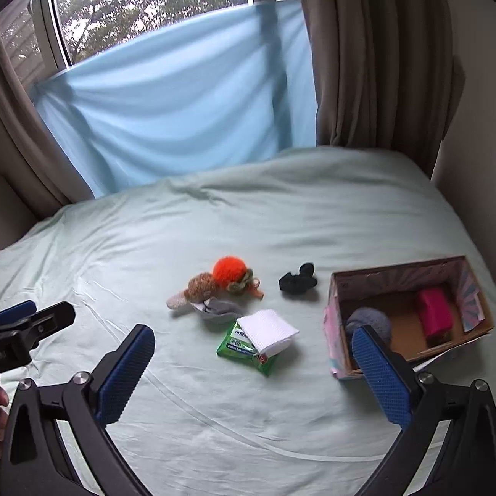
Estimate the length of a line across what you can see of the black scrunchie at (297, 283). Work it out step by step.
Real size ≈ 7.7 cm
Edges: (281, 291), (313, 273)
Size in the image = √((313 - 281)² + (291 - 273)²) = 37 px
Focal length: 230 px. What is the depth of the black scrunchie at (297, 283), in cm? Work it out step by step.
Depth = focal length · real size / size in the image = 230 · 7.7 / 37 = 47.9 cm
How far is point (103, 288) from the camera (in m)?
0.568
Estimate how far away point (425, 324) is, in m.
0.349
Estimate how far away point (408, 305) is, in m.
0.397
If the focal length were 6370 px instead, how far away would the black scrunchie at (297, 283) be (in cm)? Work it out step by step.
Depth = focal length · real size / size in the image = 6370 · 7.7 / 37 = 1325.6 cm
